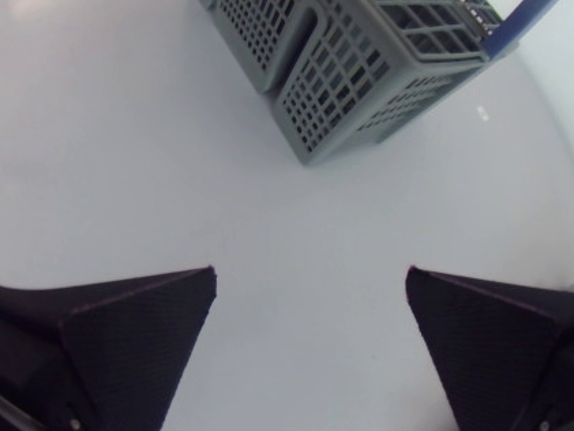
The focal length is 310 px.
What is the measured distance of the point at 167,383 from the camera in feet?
0.223

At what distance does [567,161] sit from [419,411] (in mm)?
493

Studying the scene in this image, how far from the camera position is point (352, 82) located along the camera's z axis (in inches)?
5.11

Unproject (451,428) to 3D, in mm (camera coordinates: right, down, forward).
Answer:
(135, 188, 192)

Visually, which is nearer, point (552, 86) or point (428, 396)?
point (428, 396)

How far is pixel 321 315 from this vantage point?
0.187 meters

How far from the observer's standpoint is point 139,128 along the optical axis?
17.9cm

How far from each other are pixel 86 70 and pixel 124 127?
0.064m

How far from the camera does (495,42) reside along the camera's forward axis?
0.110 metres

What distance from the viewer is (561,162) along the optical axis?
355mm

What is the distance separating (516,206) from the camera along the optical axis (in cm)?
27.7

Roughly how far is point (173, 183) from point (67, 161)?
0.248 ft

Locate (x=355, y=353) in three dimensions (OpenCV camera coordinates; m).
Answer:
(0.043, 0.092, 0.187)

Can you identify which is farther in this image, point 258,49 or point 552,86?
point 552,86

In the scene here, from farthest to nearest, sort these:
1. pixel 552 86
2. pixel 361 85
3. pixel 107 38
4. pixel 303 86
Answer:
pixel 552 86 > pixel 107 38 > pixel 303 86 > pixel 361 85

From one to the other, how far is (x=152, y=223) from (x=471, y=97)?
0.347 m

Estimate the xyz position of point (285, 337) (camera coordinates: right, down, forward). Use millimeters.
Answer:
(-2, 74, 177)

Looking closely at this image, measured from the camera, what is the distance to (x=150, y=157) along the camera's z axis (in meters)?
0.178

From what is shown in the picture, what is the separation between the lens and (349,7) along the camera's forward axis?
0.342 ft

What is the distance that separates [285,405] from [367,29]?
20.4 centimetres

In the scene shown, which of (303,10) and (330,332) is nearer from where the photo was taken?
(303,10)

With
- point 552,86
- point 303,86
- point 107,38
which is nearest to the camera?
point 303,86

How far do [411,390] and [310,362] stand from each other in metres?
0.087
